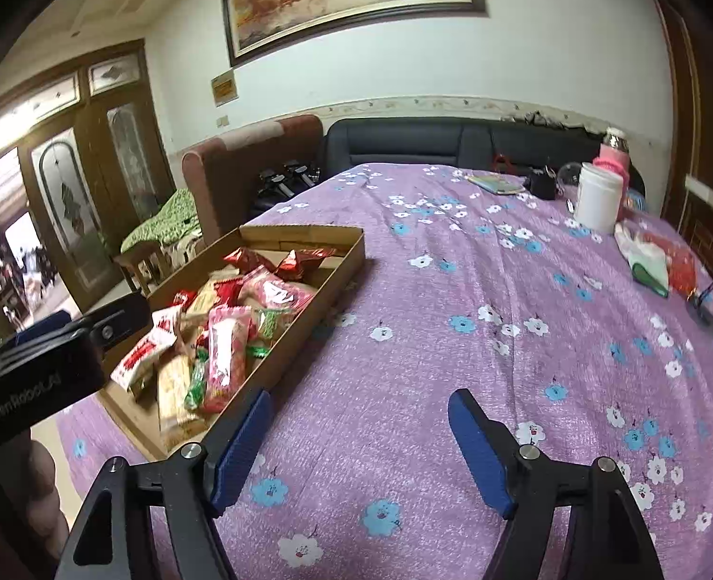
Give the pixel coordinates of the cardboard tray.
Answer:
[315,290]

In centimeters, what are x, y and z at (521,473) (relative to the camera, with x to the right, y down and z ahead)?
(4.5, 4.9, 5.8)

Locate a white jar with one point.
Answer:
(598,197)

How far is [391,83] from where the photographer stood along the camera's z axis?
1.465 metres

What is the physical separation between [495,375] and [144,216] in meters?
3.438

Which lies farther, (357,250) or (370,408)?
(357,250)

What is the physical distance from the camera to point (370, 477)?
5.85 inches

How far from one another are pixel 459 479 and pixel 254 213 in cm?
149.8

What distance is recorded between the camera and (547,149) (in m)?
1.115

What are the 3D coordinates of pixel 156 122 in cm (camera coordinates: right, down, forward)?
(-219.5, -191.2, 227.2)

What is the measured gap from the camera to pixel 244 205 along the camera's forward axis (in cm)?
140.1

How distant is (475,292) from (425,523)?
0.215m

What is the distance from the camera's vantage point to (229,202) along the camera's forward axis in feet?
4.347

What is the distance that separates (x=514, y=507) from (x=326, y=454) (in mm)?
140

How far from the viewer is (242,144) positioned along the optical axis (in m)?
1.272

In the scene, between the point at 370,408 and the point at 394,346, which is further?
the point at 394,346

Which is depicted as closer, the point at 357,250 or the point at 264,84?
the point at 357,250

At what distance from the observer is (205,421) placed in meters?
0.184

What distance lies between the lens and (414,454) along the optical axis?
0.158m
